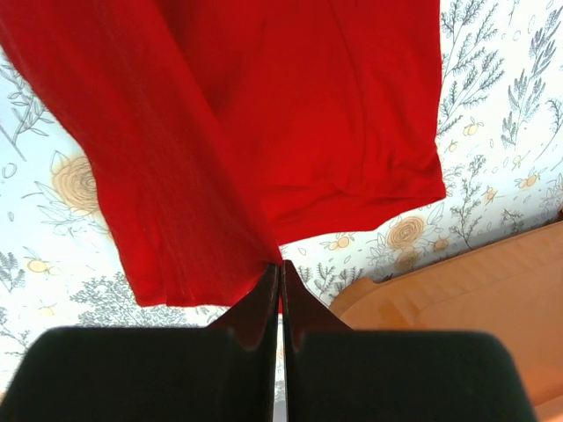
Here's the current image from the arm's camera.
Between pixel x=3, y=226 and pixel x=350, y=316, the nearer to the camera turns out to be pixel x=3, y=226.
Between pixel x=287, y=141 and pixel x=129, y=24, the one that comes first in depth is pixel x=129, y=24.
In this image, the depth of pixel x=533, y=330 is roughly 26.8 cm.
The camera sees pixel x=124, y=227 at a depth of 21.3 cm.
